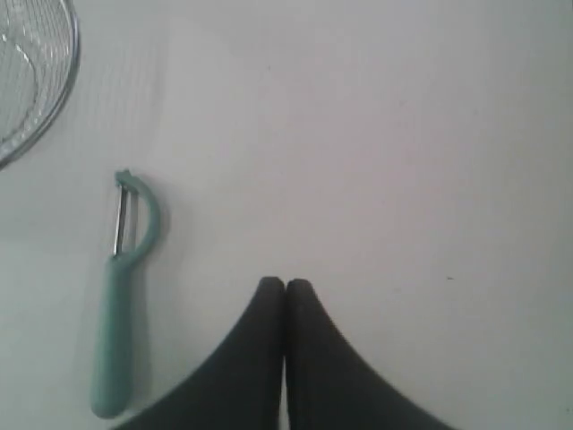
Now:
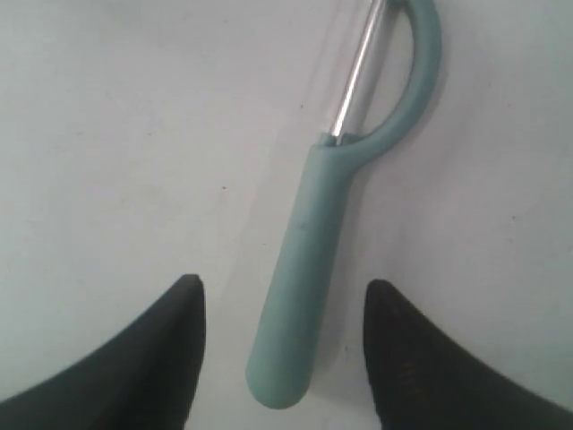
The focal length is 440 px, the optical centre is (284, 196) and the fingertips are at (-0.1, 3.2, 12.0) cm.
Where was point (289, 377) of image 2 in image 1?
[113, 392]
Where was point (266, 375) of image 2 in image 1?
[100, 395]
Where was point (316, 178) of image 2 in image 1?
[110, 277]
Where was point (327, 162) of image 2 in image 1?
[113, 267]
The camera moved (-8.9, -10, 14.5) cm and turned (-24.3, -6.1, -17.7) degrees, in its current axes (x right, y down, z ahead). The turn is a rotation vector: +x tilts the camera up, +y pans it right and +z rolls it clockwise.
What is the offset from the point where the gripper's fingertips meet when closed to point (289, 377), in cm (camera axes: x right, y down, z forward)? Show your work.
Match in image 1: (113, 392)
Lens distortion: small
Corrected for the turn = (113, 392) rotated by (24.3, 6.1, 17.7) degrees = (155, 146)
Parallax in y = 146 - 377 = -231 px
Pixels from centre = 146 - 196 = -50 px
Depth = (focal length * move down - pixels from centre * move ahead) / parallax = (440 * (-10) - (-50) * 14.5) / (-231) = (-4400 - (-725)) / (-231) = -3675 / (-231) = 15.9 cm
Right of the camera = (x - centre x) * depth / focal length = (289 - 284) * 15.9 / 440 = 0.2 cm
Down from the camera = (y - centre y) * depth / focal length = (377 - 196) * 15.9 / 440 = 6.5 cm
From the fingertips = (right, down, depth) - fingertips = (0.2, 6.5, 15.9) - (-0.1, 3.2, 12.0) = (0.3, 3.3, 3.9) cm
Between the fingers? no
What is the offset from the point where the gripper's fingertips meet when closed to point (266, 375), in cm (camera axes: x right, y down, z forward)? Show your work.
Match in image 1: (100, 395)
Lens distortion: small
Corrected for the turn = (100, 395) rotated by (24.3, 6.1, 17.7) degrees = (144, 145)
Parallax in y = 145 - 375 = -230 px
Pixels from centre = 145 - 196 = -51 px
Depth = (focal length * move down - pixels from centre * move ahead) / parallax = (440 * (-10) - (-51) * 14.5) / (-230) = (-4400 - (-739.5)) / (-230) = -3660.5 / (-230) = 15.9 cm
Right of the camera = (x - centre x) * depth / focal length = (266 - 284) * 15.9 / 440 = -0.7 cm
Down from the camera = (y - centre y) * depth / focal length = (375 - 196) * 15.9 / 440 = 6.5 cm
From the fingertips = (right, down, depth) - fingertips = (-0.7, 6.5, 15.9) - (-0.1, 3.2, 12.0) = (-0.6, 3.3, 3.9) cm
Between the fingers? no
